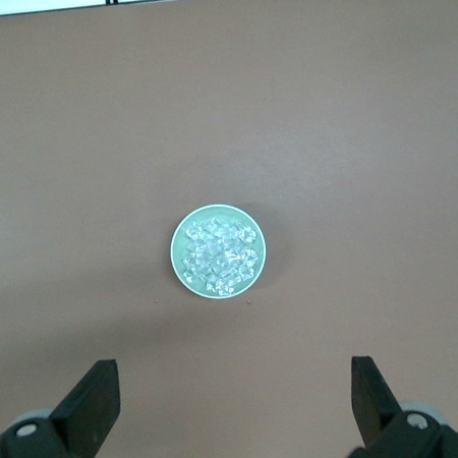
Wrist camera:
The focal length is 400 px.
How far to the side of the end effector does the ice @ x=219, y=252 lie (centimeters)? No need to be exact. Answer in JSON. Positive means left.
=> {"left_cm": 5}
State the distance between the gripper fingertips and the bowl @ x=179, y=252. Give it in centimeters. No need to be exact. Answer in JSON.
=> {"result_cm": 42}
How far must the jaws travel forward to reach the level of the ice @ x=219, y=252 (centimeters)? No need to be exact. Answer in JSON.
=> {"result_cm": 42}
